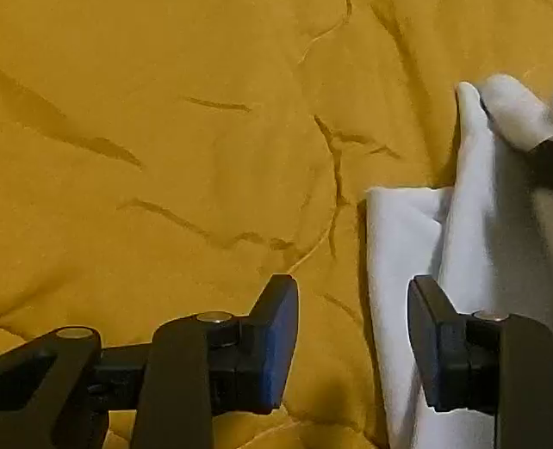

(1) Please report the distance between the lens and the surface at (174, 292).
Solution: 196 mm
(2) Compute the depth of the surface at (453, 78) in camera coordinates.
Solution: 311 mm
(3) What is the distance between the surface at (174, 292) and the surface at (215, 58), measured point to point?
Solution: 106 mm
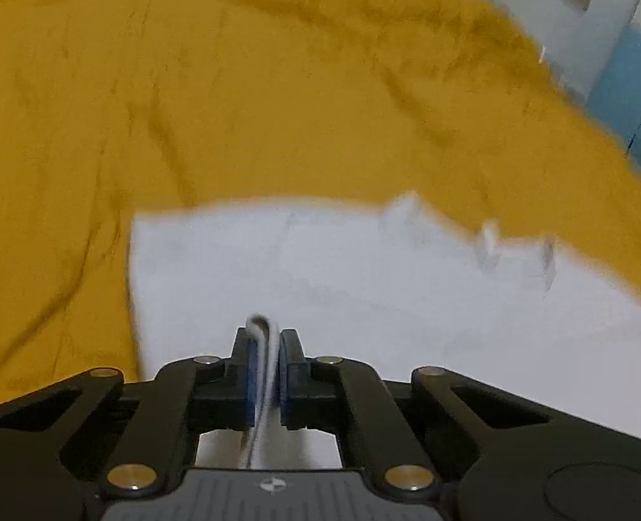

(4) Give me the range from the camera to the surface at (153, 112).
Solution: 373 mm
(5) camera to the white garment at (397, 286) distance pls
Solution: 320 mm
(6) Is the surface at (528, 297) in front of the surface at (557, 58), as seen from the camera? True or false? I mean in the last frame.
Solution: true
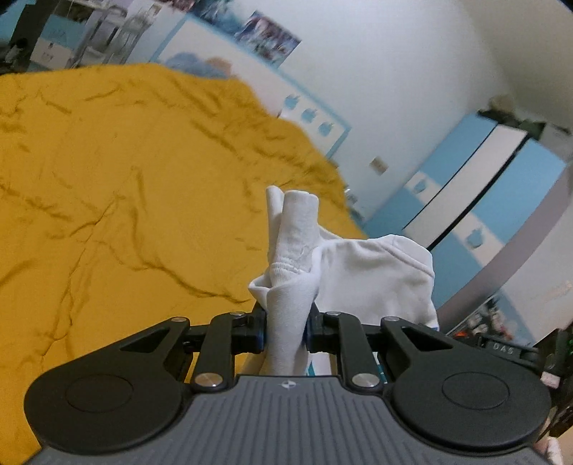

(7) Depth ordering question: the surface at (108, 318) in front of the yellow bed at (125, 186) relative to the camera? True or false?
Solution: true
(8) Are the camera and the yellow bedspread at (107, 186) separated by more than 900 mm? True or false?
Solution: false
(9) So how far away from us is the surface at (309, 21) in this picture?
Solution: 1499 mm
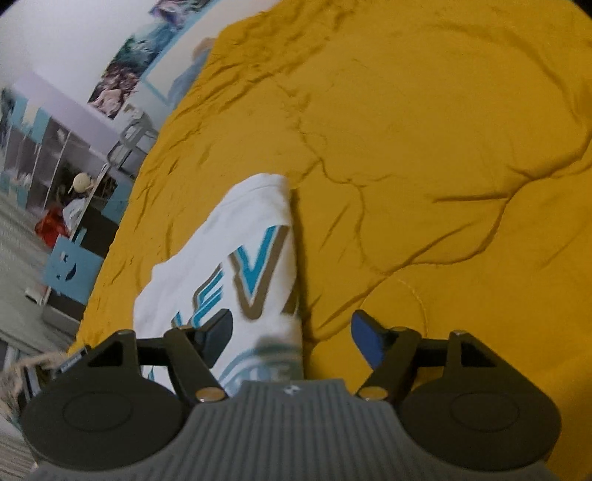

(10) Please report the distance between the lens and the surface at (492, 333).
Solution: 107 mm
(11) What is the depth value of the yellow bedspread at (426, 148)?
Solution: 182 mm
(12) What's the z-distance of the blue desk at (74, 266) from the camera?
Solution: 1507 mm
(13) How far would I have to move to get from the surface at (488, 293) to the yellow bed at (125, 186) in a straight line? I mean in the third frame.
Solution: 2308 mm
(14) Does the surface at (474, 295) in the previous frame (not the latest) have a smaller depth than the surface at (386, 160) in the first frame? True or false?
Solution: false
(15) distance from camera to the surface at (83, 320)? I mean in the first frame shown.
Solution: 180 mm
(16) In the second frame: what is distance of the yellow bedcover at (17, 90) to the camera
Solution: 324 mm
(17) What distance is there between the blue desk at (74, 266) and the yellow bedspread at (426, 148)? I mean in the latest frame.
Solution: 2130 mm
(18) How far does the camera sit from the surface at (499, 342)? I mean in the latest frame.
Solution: 102 mm
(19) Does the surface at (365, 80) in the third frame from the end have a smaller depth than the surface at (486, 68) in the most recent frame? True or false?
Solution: false
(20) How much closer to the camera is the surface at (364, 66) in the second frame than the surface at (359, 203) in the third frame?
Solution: 1815 mm
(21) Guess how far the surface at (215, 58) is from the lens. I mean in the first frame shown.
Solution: 255 mm
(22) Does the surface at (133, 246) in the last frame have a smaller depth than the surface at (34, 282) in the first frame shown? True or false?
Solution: false
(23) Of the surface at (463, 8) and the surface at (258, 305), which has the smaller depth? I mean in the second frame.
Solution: the surface at (258, 305)
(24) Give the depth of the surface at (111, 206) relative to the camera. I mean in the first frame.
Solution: 203 mm
